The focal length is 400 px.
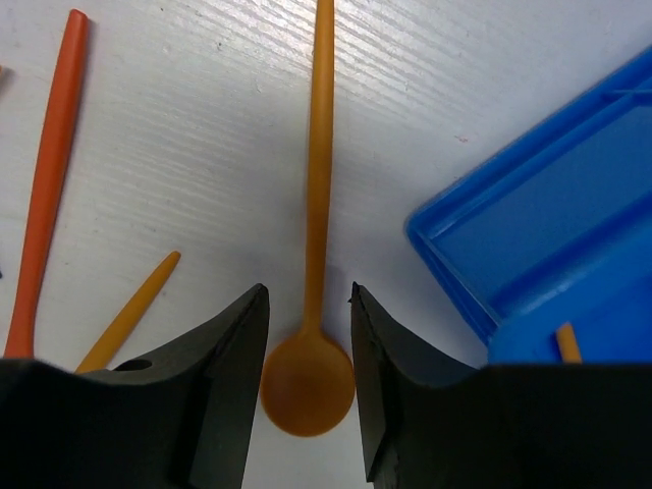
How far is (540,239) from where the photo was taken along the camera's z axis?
10.4 cm

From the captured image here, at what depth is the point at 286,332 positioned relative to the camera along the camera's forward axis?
0.172 metres

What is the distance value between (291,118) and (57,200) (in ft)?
0.295

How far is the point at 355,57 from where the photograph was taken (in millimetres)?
136

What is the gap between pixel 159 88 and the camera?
0.439 feet

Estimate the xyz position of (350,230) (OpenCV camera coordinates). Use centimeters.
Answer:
(1.0, -0.8, 15.8)

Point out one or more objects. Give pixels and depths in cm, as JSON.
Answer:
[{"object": "orange spoon", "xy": [321, 153], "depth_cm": 14.3}, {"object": "red handle", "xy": [46, 194], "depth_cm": 14.0}, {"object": "blue tray", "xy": [448, 219], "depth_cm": 14.2}]

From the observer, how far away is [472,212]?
0.136 m

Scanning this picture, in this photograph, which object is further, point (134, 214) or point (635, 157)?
point (134, 214)

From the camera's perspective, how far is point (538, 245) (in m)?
0.102

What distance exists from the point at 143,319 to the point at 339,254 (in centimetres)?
8.6

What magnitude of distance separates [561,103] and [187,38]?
13.5cm

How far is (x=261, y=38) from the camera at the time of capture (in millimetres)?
131

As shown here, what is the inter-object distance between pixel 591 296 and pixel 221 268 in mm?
123

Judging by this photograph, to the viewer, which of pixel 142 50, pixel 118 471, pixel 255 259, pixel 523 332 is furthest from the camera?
pixel 255 259

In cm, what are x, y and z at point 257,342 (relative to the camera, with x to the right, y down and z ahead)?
(-2.1, 2.8, 12.1)

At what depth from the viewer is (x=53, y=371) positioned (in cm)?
3.6

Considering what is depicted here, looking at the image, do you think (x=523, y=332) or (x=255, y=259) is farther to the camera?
(x=255, y=259)
